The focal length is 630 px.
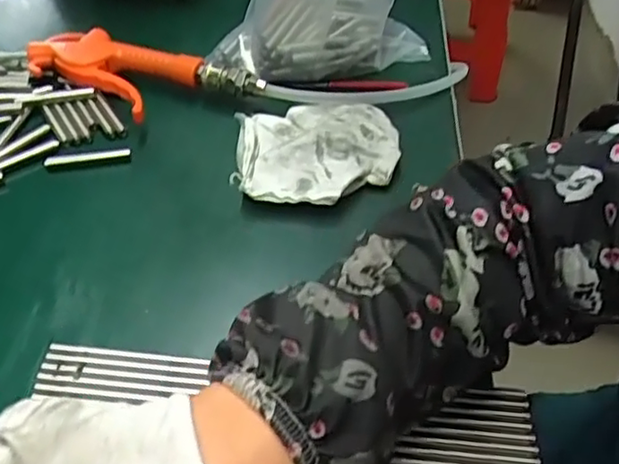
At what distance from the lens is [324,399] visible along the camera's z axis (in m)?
0.233

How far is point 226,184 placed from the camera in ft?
1.364

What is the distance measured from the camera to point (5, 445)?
228 mm

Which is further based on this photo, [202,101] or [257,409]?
[202,101]

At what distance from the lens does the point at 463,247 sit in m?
0.267

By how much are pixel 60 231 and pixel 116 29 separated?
0.408 m

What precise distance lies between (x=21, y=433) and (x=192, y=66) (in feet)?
1.055

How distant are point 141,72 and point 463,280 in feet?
1.095

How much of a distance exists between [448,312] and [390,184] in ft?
0.612

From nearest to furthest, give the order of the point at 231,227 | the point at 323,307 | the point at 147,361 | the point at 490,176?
the point at 323,307 → the point at 490,176 → the point at 147,361 → the point at 231,227

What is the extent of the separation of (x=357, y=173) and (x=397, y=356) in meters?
0.192

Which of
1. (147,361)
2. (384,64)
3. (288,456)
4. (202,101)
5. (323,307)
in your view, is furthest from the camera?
(384,64)

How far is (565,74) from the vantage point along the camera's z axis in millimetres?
2004

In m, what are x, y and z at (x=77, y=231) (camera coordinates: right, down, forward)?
(-0.147, 0.000, 0.396)

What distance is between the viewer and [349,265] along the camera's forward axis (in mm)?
274

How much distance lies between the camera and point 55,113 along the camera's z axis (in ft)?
1.540

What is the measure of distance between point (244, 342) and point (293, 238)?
15.0cm

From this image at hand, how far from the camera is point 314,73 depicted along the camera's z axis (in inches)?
19.78

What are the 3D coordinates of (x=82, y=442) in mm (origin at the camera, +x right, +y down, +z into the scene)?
(-83, 77, 228)

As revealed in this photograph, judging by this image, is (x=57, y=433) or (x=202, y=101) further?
(x=202, y=101)

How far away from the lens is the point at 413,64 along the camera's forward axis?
550mm

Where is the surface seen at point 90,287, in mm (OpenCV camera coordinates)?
(-129, 33, 368)

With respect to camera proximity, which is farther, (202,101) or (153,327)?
(202,101)
